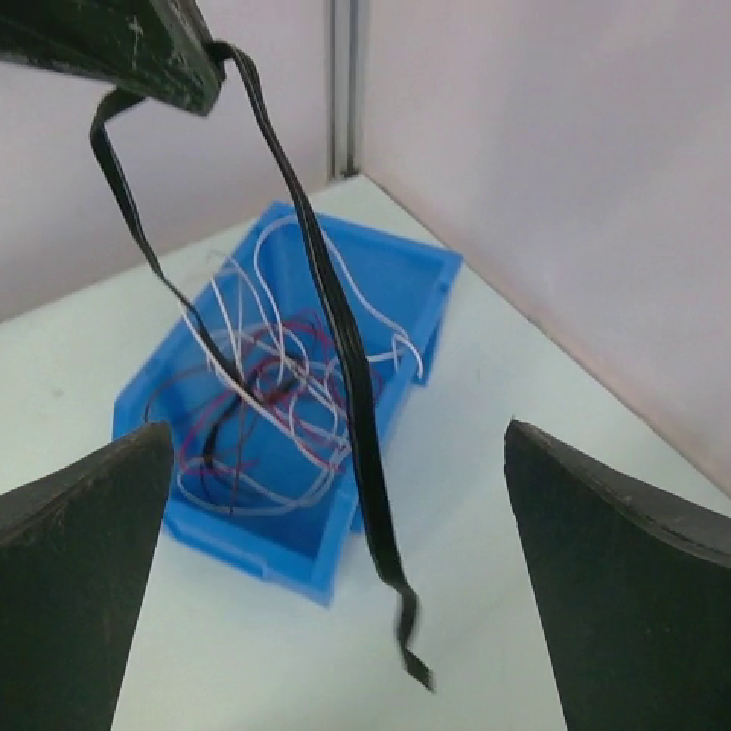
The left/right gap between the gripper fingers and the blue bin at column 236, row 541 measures 0.060 m to the left.
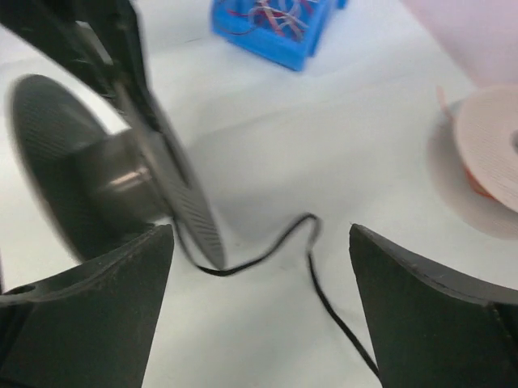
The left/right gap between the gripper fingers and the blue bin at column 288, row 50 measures 0.037 m to the right.
